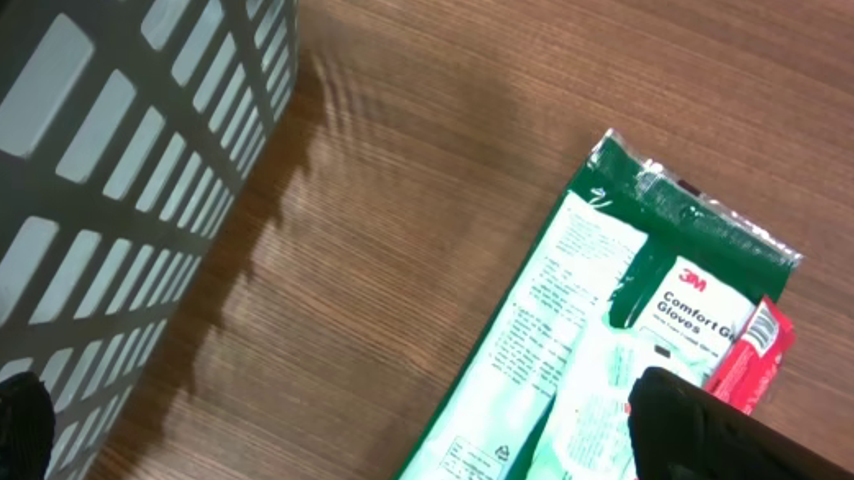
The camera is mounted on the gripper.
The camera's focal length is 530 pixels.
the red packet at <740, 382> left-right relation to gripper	Right.
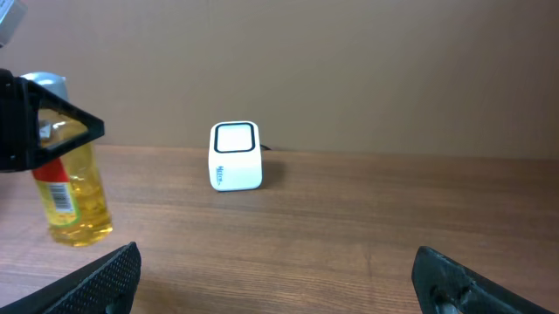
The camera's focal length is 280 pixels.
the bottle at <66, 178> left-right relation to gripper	Left.
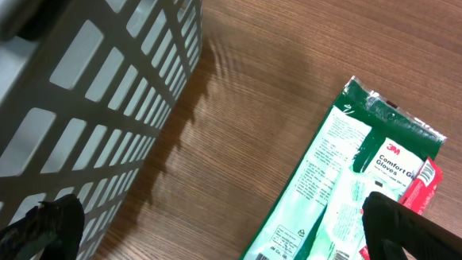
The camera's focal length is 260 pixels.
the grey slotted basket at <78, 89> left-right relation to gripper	Left.
